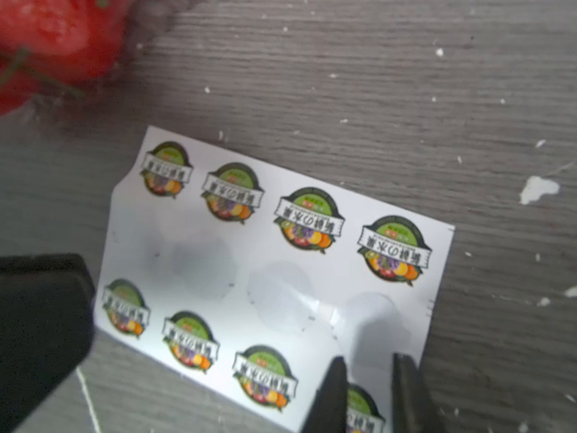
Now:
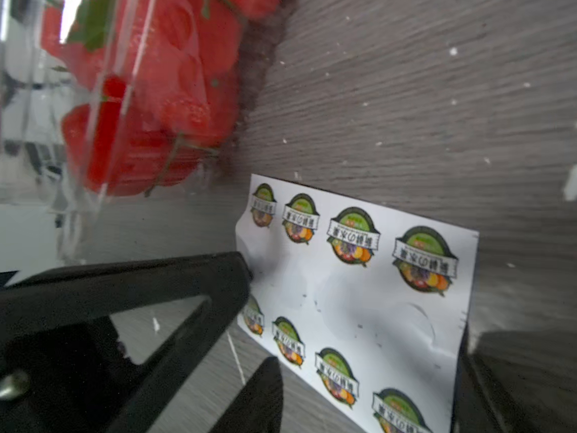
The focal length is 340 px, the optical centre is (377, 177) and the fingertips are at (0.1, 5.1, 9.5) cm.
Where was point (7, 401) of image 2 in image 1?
out of view
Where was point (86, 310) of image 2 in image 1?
out of view
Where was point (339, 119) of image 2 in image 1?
[296, 84]
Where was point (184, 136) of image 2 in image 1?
[28, 54]
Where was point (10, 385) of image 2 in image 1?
out of view
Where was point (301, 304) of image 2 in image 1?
[223, 294]
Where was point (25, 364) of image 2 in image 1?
out of view
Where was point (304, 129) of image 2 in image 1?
[241, 82]
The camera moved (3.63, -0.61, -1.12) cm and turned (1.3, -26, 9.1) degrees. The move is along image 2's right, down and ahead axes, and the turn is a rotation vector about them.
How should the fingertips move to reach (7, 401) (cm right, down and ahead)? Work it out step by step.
Same point in image 1: out of view, so can't triangulate
Depth ~ 8.6 cm
Right of the camera ~ -9.3 cm
Down from the camera ~ 5.3 cm
Offset = (right, down, depth) - fingertips = (-9.3, 5.3, 8.6) - (0.1, 5.1, 9.5) = (-9.4, 0.2, -0.9) cm
Between the fingers? no
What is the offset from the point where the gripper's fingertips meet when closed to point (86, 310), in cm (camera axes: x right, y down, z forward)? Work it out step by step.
Same point in image 1: out of view, so can't triangulate
Depth ~ 9.4 cm
Right of the camera ~ -8.1 cm
Down from the camera ~ 3.4 cm
Offset = (right, down, depth) - fingertips = (-8.1, 3.4, 9.4) - (0.1, 5.1, 9.5) = (-8.2, -1.7, -0.1) cm
Between the fingers? no
